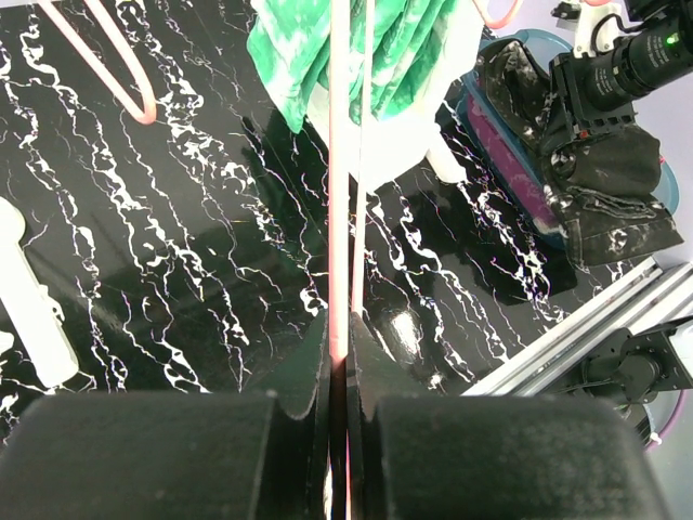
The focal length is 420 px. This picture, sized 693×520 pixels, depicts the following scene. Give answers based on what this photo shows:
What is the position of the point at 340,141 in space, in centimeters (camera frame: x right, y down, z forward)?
(-0.2, -2.8, 9.7)

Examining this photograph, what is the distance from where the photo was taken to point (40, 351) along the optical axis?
39.2 centimetres

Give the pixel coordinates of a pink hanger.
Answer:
[339, 163]

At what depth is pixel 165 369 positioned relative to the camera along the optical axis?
1.424 ft

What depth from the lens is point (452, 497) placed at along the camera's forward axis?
34mm

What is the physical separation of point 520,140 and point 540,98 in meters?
0.065

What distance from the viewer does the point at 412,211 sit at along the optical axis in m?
0.588

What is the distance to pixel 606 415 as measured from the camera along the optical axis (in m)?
0.033

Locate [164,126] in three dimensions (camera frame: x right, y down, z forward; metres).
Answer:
(-0.234, -0.175, 0.533)

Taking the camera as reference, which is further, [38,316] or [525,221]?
[525,221]

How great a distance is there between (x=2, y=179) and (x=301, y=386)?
538 mm

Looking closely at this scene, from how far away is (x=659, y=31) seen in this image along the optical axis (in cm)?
38.2

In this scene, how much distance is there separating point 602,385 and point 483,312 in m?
0.166

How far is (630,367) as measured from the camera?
18.58 inches

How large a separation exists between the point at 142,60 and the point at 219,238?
0.279m

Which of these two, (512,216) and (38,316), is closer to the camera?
(38,316)

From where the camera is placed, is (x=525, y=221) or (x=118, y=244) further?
(x=525, y=221)

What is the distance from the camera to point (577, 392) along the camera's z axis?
541mm
